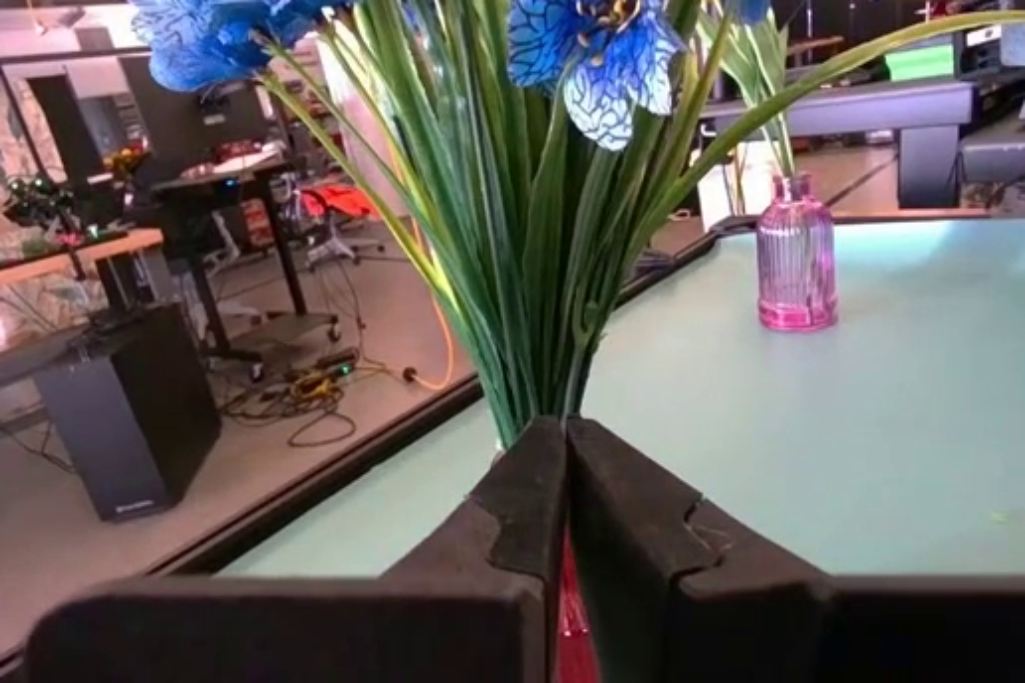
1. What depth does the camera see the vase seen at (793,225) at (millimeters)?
527 mm
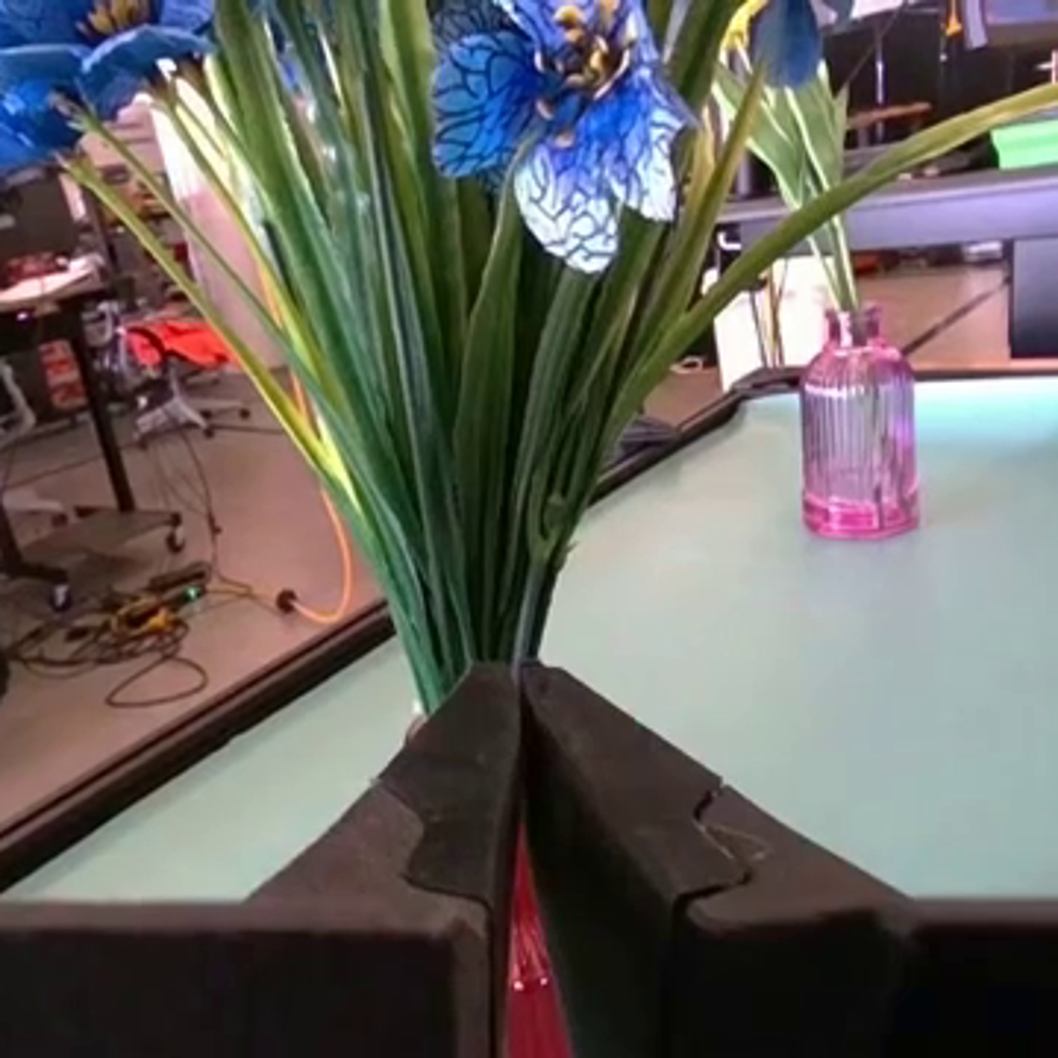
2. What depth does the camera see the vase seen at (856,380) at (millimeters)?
528 mm
